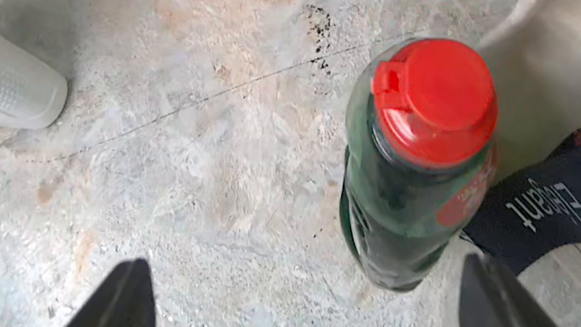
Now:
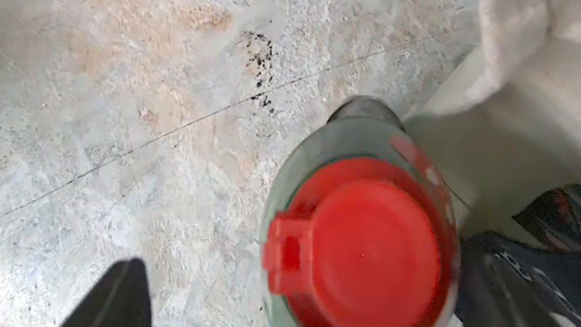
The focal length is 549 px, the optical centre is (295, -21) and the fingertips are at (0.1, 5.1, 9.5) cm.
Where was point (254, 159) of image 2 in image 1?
[312, 113]
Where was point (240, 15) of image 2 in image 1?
out of view
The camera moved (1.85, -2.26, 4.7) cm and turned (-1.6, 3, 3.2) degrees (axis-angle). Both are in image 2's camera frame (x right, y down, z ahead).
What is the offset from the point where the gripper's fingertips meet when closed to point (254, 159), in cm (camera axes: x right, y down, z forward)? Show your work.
In image 1: (312, 113)
Lens distortion: small
Without the rotation = (312, 113) rotated by (1.6, -3, -3.2) degrees = (290, 96)
Parallax in y = 96 - 159 = -63 px
Pixels from centre = 96 - (-21) = 117 px
Depth = (focal length × move down - pixels from centre × move ahead) / parallax = (549 × (-2.26) - 117 × 4.7) / (-63) = (-1240.74 - 549.9) / (-63) = -1790.64 / (-63) = 28.4 cm
Right of the camera ≈ -2.1 cm
Down from the camera ≈ 8.7 cm
Offset = (right, down, depth) - fingertips = (-2.1, 8.7, 28.4) - (0.1, 5.1, 9.5) = (-2.2, 3.6, 18.9) cm
Between the fingers? no
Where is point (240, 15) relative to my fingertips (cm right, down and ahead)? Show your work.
In image 1: out of view, so can't triangulate
Depth by eye ≈ 32.4 cm
Right of the camera = (x - centre x) × depth / focal length = (240 - 295) × 32.4 / 549 = -3.2 cm
Down from the camera = (y - centre y) × depth / focal length = (15 - (-21)) × 32.4 / 549 = 2.1 cm
Offset = (right, down, depth) - fingertips = (-3.2, 2.1, 32.4) - (0.1, 5.1, 9.5) = (-3.3, -3.0, 22.9) cm
Between the fingers? no
